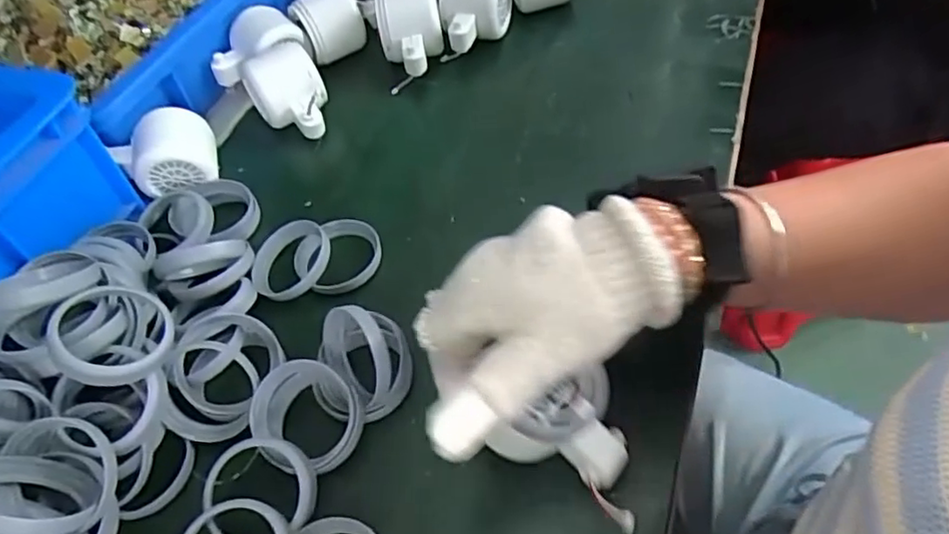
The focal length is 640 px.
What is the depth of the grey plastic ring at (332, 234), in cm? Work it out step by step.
Edges: (294, 256), (382, 256)
Real size ≈ 6.2 cm
Size in the image = 382 − 294 = 88 px
Depth = focal length × real size ÷ size in the image = 640 × 6.2 ÷ 88 = 45.1 cm
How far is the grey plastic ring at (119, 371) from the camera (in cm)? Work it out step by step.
Edges: (45, 335), (174, 335)
Real size ≈ 7.0 cm
Size in the image = 174 − 45 = 129 px
Depth = focal length × real size ÷ size in the image = 640 × 7.0 ÷ 129 = 34.7 cm
